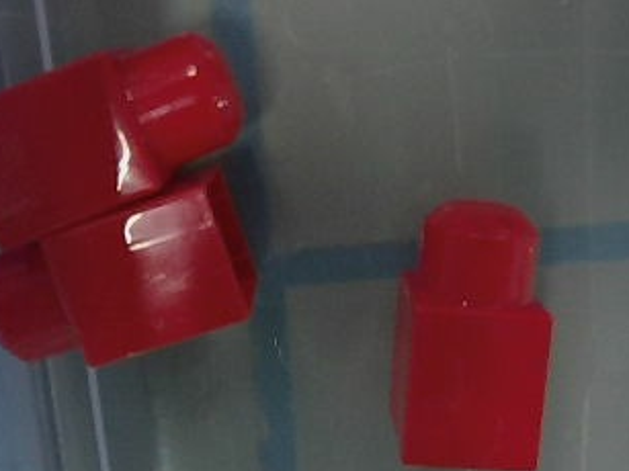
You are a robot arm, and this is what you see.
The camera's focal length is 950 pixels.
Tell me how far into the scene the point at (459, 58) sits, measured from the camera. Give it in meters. 0.229 meters
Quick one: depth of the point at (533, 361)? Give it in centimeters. 20.4 centimeters
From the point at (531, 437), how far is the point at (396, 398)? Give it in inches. 1.4 inches
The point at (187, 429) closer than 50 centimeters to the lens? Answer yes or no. yes
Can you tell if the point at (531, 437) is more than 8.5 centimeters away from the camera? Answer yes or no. yes
